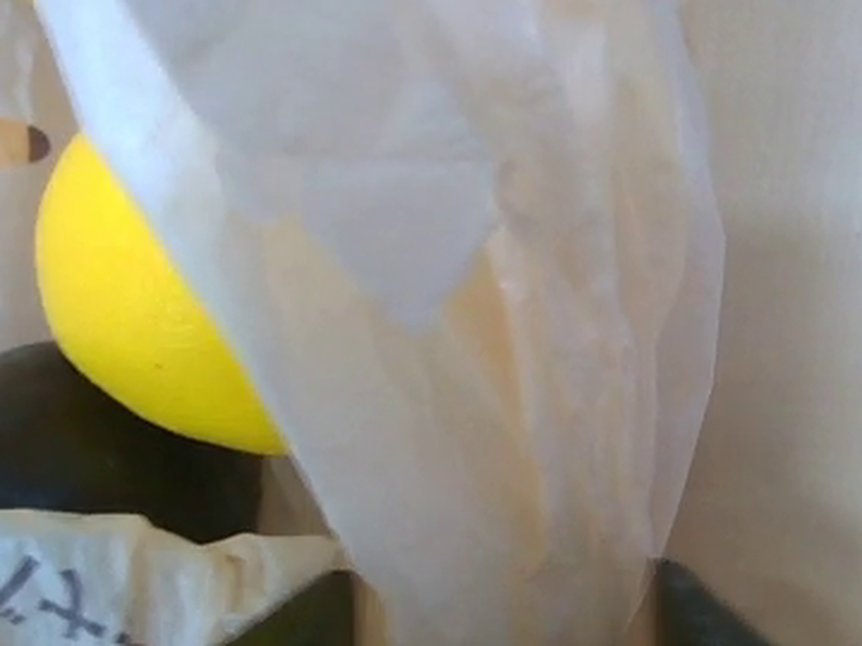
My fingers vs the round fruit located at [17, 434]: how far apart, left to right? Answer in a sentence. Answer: I need to move sideways to line up with the round fruit located at [17, 434], and the move is 8.7cm left.
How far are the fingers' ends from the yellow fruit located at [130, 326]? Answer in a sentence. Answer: From the fingertips, the distance to the yellow fruit located at [130, 326] comes to 6.9cm.
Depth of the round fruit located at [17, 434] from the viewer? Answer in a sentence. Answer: The round fruit located at [17, 434] is at a depth of 16.8cm.
